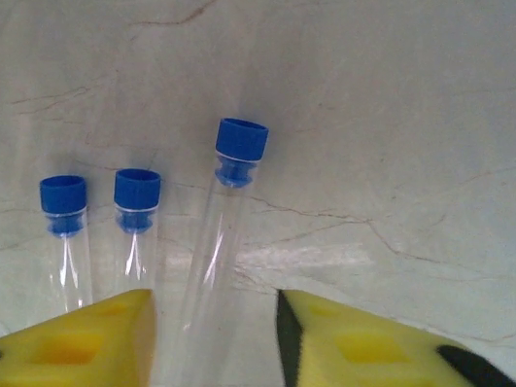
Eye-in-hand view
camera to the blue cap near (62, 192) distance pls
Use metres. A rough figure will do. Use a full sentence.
In this image, the depth of the blue cap near (62, 192) is roughly 0.13 metres.

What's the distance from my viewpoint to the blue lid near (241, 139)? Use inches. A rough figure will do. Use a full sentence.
The z-distance from the camera to the blue lid near (241, 139) is 5 inches.

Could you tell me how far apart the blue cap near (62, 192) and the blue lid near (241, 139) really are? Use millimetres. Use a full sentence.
From the blue cap near (62, 192) to the blue lid near (241, 139) it is 64 millimetres.

